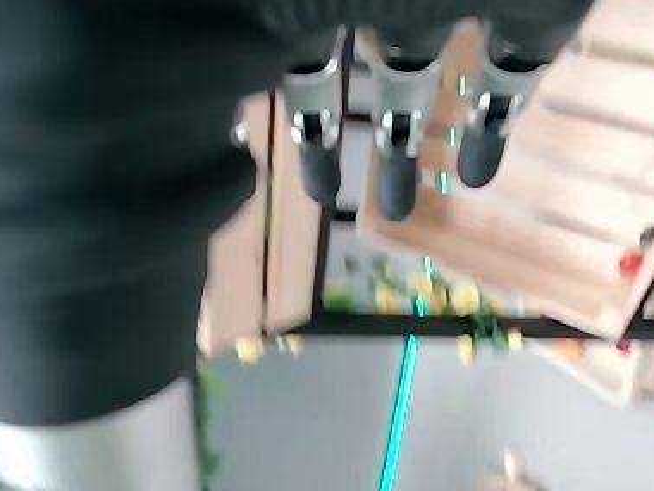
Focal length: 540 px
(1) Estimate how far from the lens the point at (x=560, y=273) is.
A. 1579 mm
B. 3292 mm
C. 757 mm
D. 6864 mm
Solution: C
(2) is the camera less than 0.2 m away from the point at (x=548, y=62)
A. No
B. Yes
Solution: B
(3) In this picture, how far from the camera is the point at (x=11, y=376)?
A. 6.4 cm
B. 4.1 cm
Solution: A
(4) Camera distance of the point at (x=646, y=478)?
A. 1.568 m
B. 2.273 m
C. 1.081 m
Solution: C
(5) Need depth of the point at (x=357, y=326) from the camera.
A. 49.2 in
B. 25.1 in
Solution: B
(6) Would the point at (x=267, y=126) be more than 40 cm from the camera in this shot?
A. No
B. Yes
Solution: B
